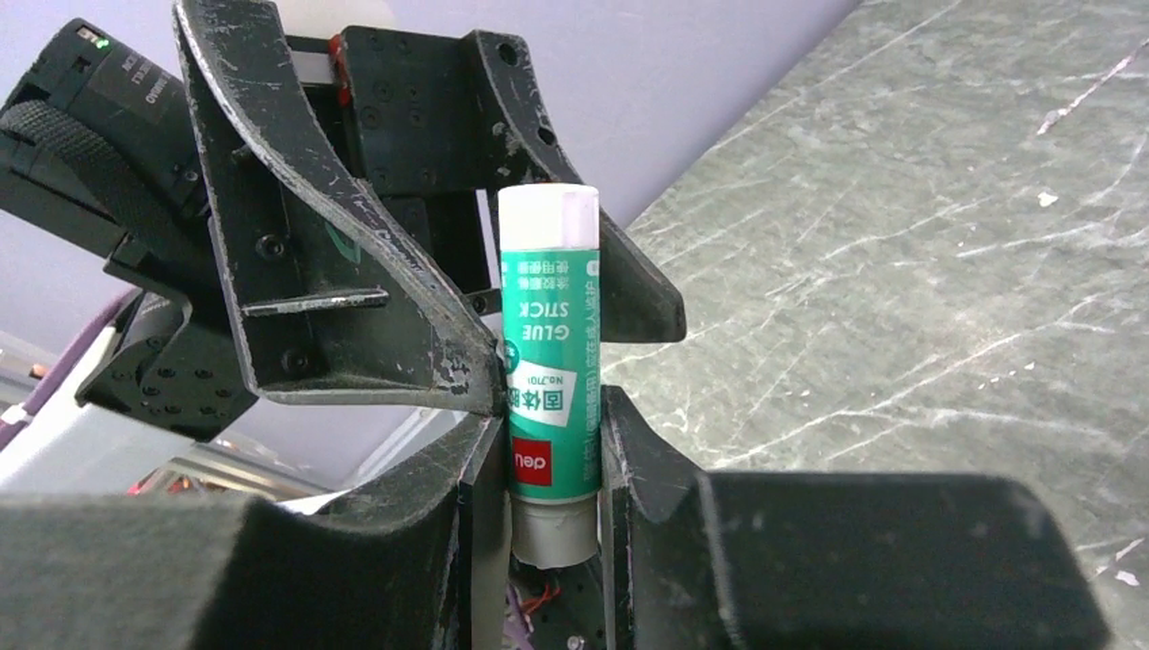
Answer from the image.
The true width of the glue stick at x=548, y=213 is 0.7 inches.
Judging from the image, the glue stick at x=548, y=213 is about 3.0 inches long.
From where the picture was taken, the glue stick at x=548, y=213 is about 4.3 inches away.
